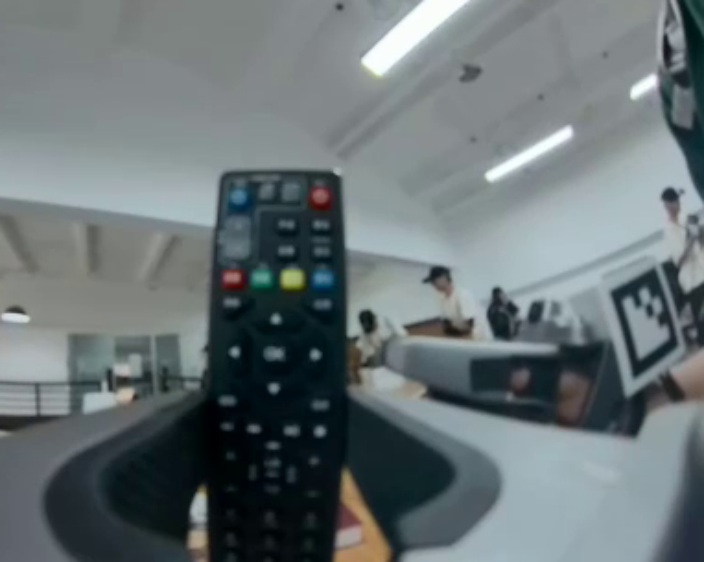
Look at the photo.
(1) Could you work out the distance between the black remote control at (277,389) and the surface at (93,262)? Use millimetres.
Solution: approximately 7103 mm
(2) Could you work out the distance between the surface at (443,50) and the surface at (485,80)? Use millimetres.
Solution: approximately 799 mm
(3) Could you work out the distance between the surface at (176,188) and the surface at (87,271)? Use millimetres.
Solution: approximately 5325 mm
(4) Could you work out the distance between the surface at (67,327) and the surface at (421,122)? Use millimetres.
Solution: approximately 8018 mm
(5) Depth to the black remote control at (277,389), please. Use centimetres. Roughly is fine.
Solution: approximately 9 cm
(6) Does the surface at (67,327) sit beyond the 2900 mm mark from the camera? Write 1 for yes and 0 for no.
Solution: 1
